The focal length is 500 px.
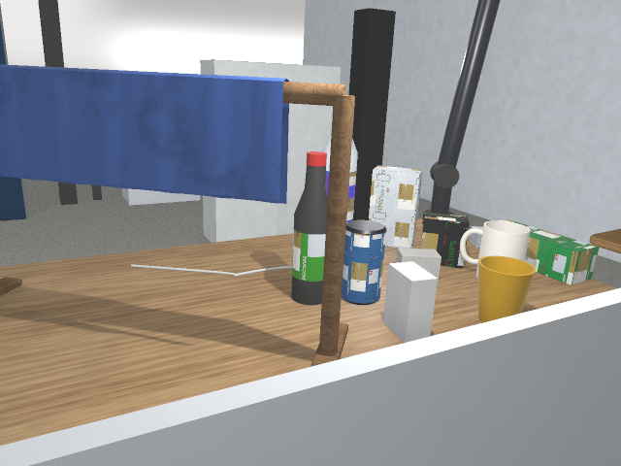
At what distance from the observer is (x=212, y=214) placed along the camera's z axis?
2.827 meters

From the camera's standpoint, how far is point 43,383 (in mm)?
551

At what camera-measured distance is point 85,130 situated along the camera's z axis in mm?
587

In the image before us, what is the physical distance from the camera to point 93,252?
2666mm

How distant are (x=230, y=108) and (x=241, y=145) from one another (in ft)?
0.135

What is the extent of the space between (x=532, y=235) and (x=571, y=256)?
0.297ft

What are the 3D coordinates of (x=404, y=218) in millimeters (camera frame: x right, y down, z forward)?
(194, -29, 1031)

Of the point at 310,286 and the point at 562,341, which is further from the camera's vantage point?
the point at 310,286

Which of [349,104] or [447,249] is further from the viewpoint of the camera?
[447,249]

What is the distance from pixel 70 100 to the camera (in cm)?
58.1

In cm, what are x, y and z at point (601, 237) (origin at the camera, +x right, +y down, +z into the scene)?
(102.5, 1.5, 175.4)

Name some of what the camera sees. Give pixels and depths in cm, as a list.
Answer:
- bottle (310, 233): 73.6 cm
- box (444, 237): 94.3 cm

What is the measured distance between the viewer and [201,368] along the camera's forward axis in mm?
594

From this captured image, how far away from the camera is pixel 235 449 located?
28.4 centimetres

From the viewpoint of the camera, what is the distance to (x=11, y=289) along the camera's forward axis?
77.0cm

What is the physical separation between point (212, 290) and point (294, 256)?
152 millimetres

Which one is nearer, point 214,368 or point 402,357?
point 402,357

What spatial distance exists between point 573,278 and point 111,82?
32.05 inches
